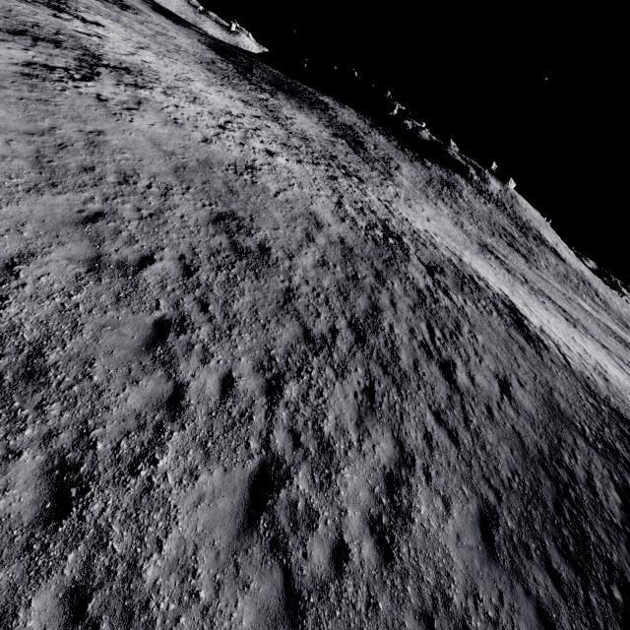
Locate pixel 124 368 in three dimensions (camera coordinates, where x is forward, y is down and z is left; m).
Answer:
(6.42, 1.09, 3.88)

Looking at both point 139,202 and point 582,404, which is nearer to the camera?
point 139,202

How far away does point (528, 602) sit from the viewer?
691 centimetres

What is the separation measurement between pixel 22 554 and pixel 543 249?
78.8m

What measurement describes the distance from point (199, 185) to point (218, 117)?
10.5 m

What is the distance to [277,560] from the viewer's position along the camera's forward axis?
216 inches

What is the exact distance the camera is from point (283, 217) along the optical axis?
14.1 metres

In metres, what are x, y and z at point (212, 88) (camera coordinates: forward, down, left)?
(27.94, -20.12, 9.12)

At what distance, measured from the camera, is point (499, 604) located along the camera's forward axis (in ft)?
21.8

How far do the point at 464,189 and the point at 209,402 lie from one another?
73.6 m

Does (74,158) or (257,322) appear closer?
(257,322)

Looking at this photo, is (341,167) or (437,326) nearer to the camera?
(437,326)

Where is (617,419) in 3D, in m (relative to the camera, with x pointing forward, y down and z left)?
(15.10, 5.03, -14.51)

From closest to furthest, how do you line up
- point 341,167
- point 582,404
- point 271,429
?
1. point 271,429
2. point 582,404
3. point 341,167

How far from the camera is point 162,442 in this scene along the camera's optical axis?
19.3 feet

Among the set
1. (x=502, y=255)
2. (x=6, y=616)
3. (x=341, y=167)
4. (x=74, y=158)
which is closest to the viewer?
(x=6, y=616)

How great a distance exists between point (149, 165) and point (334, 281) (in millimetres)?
8059

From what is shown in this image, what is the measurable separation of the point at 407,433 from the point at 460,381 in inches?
158

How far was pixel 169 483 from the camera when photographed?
5512mm

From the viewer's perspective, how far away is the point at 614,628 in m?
7.32

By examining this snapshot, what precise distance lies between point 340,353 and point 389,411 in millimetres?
2190

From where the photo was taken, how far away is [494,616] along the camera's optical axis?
253 inches

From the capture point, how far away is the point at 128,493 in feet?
16.9
